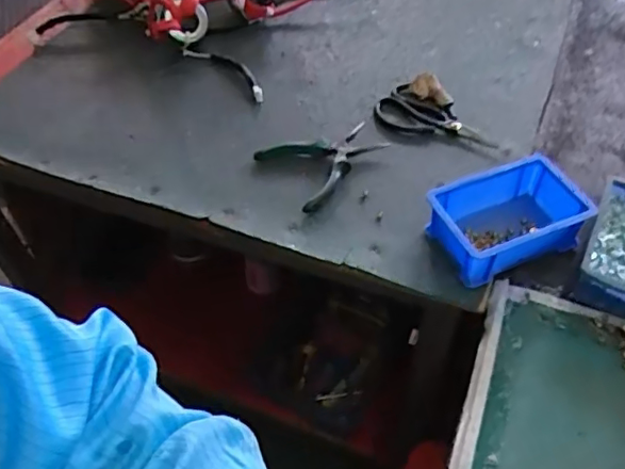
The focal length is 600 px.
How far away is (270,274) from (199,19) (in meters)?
0.507

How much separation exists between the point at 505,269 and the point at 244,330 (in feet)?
2.246

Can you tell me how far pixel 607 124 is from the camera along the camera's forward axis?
2.573ft

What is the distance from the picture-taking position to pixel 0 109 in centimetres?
79.7

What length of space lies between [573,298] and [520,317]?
60 mm

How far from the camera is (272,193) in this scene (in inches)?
27.77

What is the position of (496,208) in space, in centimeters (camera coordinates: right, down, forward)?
(20.7, -2.9, 67.5)

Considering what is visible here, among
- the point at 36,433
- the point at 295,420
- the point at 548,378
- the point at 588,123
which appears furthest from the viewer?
the point at 295,420

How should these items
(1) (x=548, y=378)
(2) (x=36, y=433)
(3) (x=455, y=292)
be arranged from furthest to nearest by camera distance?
(3) (x=455, y=292) → (1) (x=548, y=378) → (2) (x=36, y=433)

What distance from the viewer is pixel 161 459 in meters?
0.260

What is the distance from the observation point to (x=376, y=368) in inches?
42.46

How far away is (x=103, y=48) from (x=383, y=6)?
449 mm

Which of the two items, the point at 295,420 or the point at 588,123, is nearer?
the point at 588,123

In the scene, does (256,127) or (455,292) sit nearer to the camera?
(455,292)

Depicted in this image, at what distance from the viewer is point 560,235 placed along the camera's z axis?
0.604m

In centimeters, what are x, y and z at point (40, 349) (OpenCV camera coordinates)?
(-11.6, 4.9, 26.1)

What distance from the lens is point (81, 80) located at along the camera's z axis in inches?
33.42

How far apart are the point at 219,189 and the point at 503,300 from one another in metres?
0.341

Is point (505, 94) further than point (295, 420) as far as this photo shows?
No

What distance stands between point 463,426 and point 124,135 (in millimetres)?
534

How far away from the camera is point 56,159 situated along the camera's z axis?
0.743m

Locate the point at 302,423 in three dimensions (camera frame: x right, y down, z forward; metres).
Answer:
(-0.016, 0.324, 1.033)

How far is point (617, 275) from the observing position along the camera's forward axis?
0.580 m
